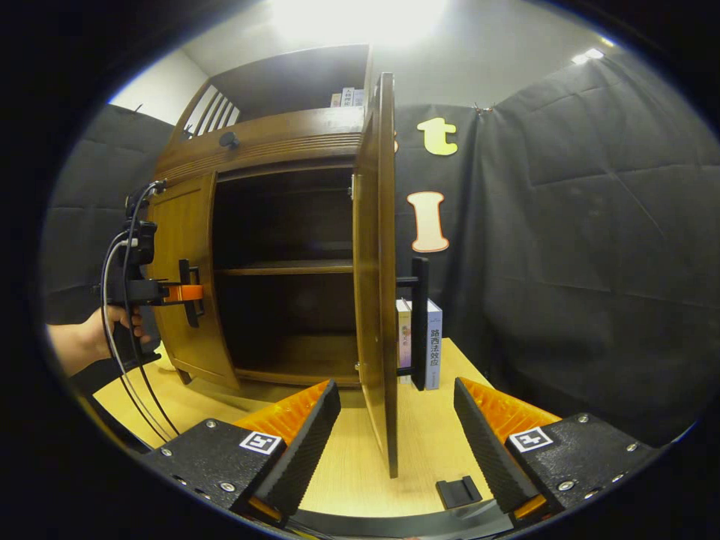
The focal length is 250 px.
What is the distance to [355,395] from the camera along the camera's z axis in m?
0.529

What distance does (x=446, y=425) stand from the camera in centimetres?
37.9

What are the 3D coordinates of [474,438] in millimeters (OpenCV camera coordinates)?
(53, 96, 82)

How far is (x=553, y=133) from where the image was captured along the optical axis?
53.8cm

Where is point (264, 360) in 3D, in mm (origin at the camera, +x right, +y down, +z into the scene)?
(-267, 270, 573)

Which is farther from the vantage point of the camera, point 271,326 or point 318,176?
point 271,326

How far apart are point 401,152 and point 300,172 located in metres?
0.850

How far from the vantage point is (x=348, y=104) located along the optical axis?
61.6cm

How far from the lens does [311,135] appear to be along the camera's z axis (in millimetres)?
398

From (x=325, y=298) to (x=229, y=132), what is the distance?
25.18 inches

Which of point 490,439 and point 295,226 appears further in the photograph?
point 295,226

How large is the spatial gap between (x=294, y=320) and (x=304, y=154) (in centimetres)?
62.5

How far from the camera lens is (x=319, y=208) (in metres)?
0.752

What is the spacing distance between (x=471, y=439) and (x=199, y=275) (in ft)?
1.573

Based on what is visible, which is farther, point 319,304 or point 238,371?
point 319,304

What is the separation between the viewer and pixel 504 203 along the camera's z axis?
0.837m

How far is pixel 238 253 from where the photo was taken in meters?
0.765
